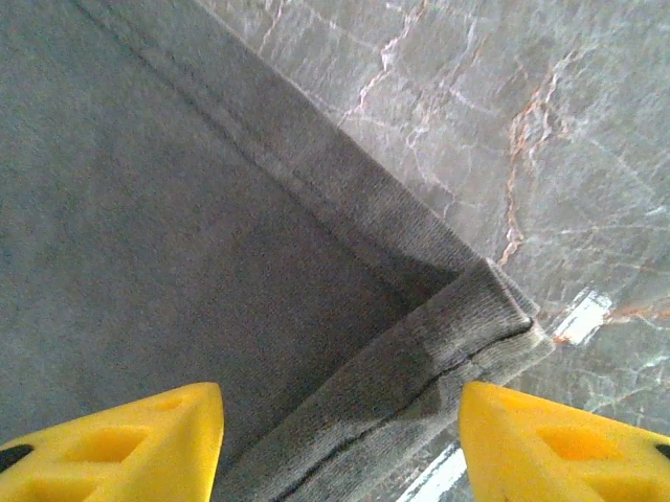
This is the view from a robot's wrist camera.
1. Out of pixel 608,438 and pixel 621,25, which is closer in?
pixel 608,438
2. Which object has the greater depth, pixel 477,396 or pixel 494,152?
pixel 494,152
3. What's the depth of pixel 179,232 in this frame?
11.6 cm
4. What is the depth value of pixel 395,63?
10.7 cm
5. depth from camera for pixel 645,100
9.9 cm
6. Measure pixel 621,25 to pixel 608,438, straight line.
9.5 cm
7. Give the 3D distance separating pixel 395,63 and pixel 494,152.
3.5 cm
